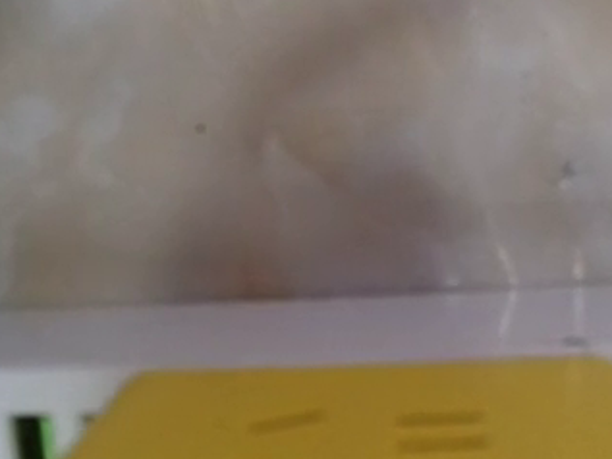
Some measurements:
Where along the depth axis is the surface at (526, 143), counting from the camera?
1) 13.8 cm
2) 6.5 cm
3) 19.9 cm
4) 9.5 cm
1) 13.8 cm
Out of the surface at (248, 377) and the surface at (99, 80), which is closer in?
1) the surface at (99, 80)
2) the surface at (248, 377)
2) the surface at (248, 377)
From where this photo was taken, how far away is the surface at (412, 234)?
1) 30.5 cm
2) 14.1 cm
2) 14.1 cm
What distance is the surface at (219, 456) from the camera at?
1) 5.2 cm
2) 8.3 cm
2) 8.3 cm
